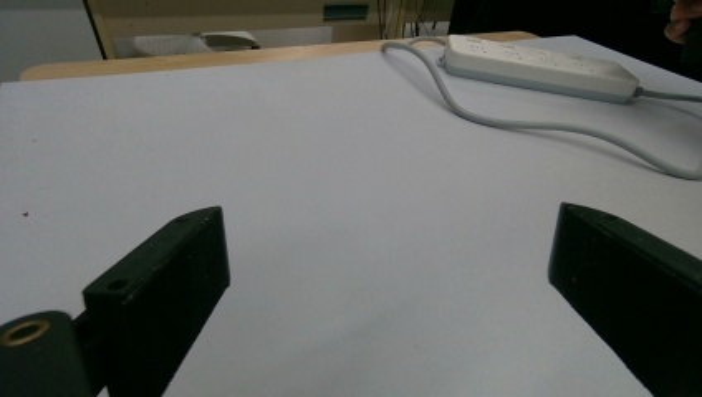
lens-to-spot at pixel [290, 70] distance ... 387 millimetres
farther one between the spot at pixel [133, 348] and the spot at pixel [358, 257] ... the spot at pixel [358, 257]
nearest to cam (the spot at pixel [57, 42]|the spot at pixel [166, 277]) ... the spot at pixel [166, 277]
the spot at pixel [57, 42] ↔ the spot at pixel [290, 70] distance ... 1131 millimetres
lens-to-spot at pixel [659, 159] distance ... 312 millimetres
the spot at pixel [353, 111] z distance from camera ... 332 millimetres
